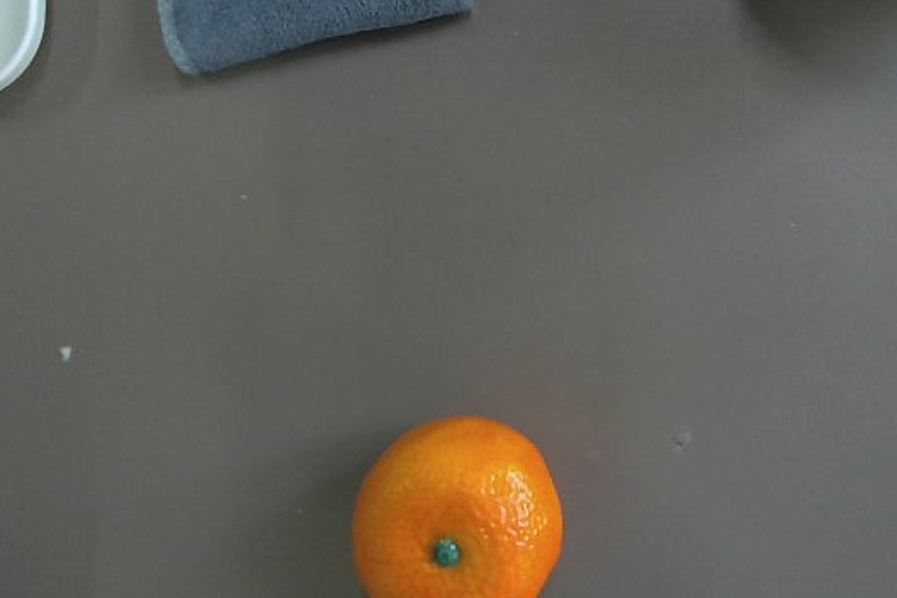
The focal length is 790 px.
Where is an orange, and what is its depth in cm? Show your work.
Position in the image: (459, 512)
Edge pixels: (354, 523), (561, 523)
Size in pixels = 561 − 354 = 207 px
Actual size ≈ 6.9 cm
Depth = focal length × actual size / size in pixels = 790 × 6.9 / 207 = 26.3 cm
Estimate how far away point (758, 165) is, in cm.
30.4
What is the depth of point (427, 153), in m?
0.314
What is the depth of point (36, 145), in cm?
32.7
